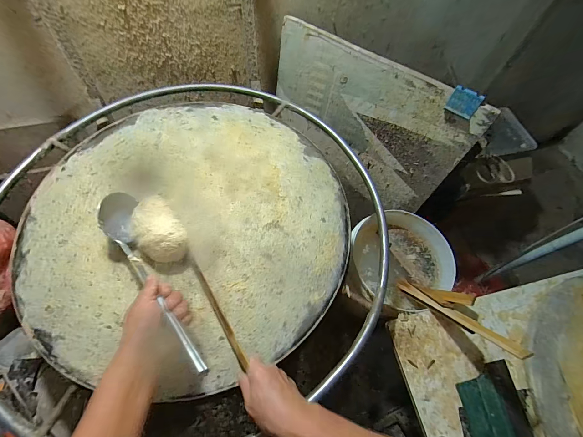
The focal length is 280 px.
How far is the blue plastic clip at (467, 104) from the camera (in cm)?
67.6
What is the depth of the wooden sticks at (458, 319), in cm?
64.8
